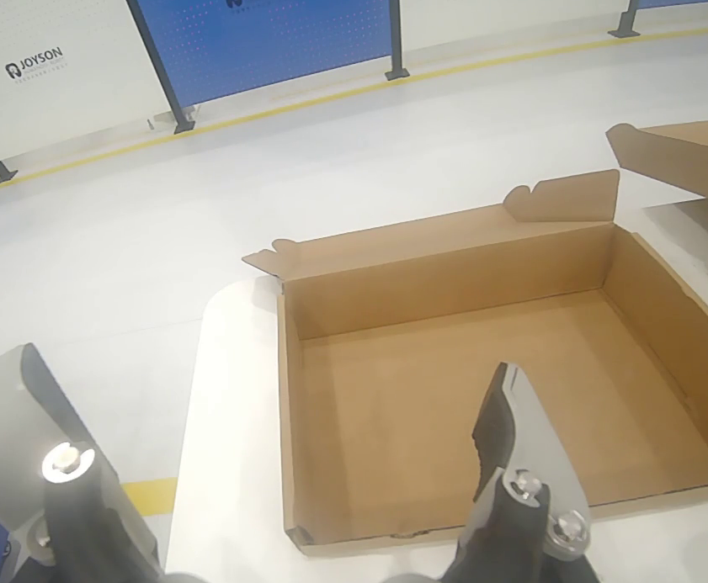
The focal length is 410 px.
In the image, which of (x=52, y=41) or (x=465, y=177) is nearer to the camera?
(x=465, y=177)

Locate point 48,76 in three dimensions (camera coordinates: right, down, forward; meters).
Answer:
(-2.027, -1.463, 2.559)

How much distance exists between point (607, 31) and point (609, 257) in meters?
3.527

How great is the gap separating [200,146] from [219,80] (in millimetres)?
510

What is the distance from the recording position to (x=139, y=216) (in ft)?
7.037

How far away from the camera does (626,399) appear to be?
33.3 cm

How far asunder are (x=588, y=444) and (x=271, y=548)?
0.250 metres

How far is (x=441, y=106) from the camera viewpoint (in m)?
2.604

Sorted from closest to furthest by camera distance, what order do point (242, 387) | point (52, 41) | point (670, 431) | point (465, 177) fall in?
point (670, 431)
point (242, 387)
point (465, 177)
point (52, 41)

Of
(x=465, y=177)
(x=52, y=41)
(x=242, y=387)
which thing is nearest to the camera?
(x=242, y=387)

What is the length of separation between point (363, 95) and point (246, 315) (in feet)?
9.186

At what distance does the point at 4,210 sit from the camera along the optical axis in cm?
247.7

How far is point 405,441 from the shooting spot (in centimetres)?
32.2

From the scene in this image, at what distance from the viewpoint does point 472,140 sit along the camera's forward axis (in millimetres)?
2242

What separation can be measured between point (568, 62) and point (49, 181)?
11.730 feet

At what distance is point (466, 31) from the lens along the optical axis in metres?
2.934

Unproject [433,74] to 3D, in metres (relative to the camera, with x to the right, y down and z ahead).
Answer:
(0.528, -1.467, 3.010)

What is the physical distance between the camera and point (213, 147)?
8.740 ft

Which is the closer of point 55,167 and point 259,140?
point 259,140

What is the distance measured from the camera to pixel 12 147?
282.0 centimetres

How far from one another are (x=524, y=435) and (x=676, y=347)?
1.047ft

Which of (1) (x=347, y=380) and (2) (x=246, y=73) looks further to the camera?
(2) (x=246, y=73)

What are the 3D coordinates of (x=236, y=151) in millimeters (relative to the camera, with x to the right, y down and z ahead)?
(-731, -867, 2554)
